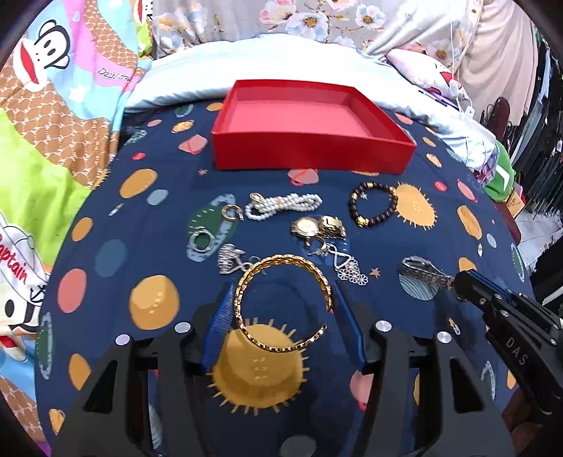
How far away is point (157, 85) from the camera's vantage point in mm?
366

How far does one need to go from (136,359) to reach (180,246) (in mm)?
129

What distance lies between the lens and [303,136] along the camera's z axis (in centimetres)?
20.8

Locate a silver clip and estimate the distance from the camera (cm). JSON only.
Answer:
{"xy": [202, 241], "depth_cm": 18.1}

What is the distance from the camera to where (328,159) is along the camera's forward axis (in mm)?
235

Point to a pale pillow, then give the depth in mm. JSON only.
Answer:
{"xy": [246, 70], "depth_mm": 427}

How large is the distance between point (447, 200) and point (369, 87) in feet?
1.26

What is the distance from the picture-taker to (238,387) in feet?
0.37

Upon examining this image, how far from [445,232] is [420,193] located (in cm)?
6.3

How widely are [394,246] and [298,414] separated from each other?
16.9cm

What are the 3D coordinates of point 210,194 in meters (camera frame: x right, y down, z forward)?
(-0.074, -0.035, 0.214)

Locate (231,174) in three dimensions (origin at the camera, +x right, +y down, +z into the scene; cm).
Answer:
(-5.7, -6.0, 23.4)

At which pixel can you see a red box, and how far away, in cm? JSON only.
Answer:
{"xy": [310, 148], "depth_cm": 22.1}

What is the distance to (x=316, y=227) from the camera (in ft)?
0.62

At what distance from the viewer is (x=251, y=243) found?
0.602ft

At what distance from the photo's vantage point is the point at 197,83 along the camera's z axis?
0.36 m

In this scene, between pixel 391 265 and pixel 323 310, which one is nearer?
pixel 323 310

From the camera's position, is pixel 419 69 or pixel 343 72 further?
pixel 419 69

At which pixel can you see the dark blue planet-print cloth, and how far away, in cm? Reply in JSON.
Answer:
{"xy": [141, 218], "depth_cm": 19.0}

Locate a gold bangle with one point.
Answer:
[282, 302]

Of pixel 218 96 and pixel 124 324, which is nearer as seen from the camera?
pixel 124 324

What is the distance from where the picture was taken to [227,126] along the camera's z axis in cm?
28.4
